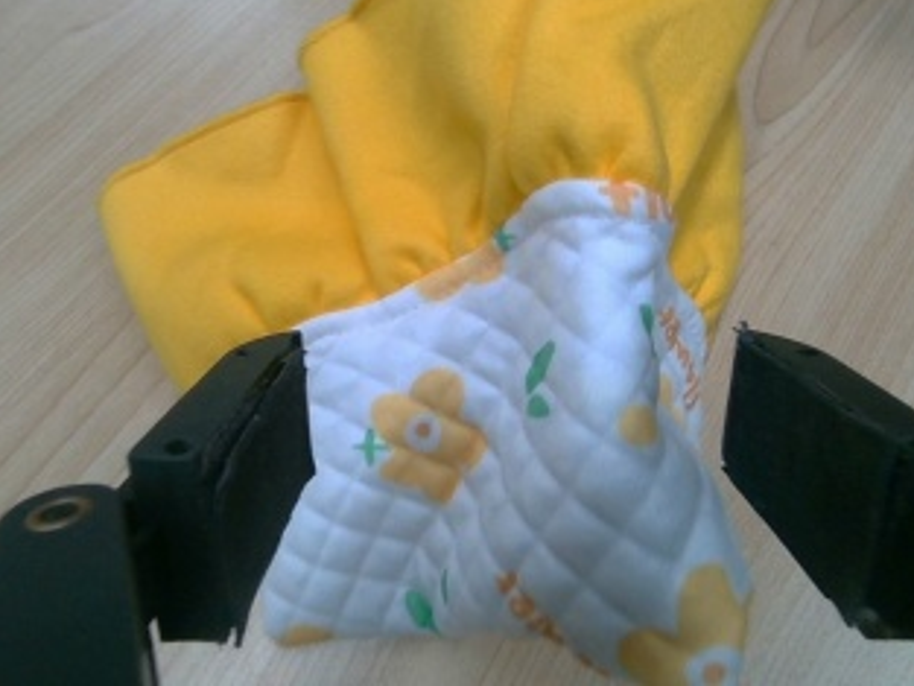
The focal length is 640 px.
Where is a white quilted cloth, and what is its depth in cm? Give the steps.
Pixel: (509, 512)
Endpoints: (501, 631), (549, 184)
Apparent span = sqrt((549 - 501)**2 + (631 - 184)**2) = 450 px
Actual span ~ 8.4 cm
Distance from the camera = focal length * actual span / apparent span = 640 * 8.4 / 450 = 11.9 cm
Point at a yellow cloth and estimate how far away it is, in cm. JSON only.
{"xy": [492, 91], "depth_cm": 12.5}
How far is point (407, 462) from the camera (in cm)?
14.3
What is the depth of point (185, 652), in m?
0.162
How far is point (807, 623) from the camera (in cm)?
16.0
